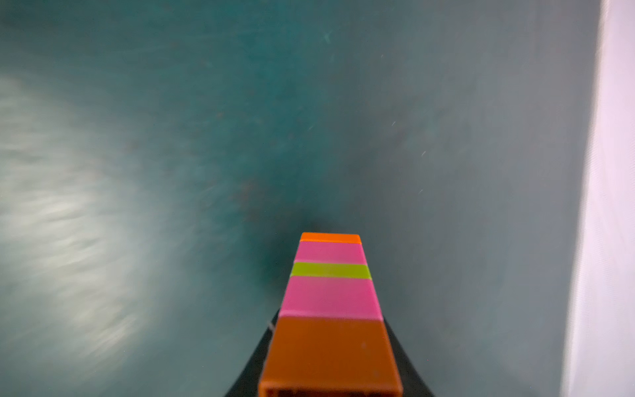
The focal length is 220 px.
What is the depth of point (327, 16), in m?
0.13
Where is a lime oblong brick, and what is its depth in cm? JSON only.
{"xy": [360, 270], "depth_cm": 9.1}
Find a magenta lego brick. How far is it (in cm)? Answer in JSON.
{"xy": [349, 254], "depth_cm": 10.2}
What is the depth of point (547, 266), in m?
0.33
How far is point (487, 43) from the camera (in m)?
0.19
